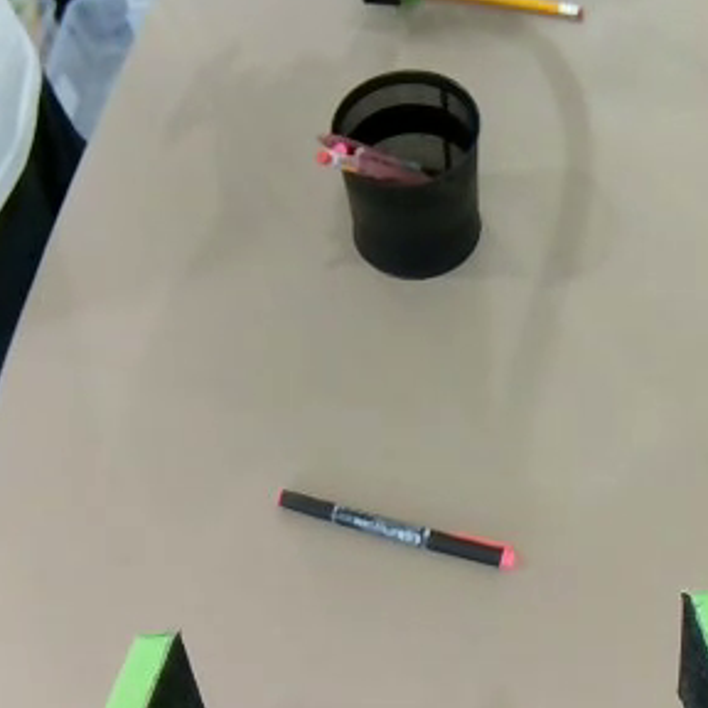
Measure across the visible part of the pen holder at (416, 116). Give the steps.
Actual size ≈ 12.3 cm
Edges: (404, 72), (409, 276)
Size in pixels = √((409 - 404)² + (276 - 72)²) = 204 px
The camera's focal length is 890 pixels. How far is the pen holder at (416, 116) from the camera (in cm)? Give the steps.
Depth = focal length · actual size / size in pixels = 890 · 12.3 / 204 = 53.7 cm
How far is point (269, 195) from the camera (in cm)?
58.3
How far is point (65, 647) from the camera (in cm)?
47.1
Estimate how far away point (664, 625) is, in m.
0.46
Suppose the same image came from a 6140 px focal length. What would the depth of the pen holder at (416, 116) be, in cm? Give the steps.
Depth = focal length · actual size / size in pixels = 6140 · 12.3 / 204 = 370.2 cm
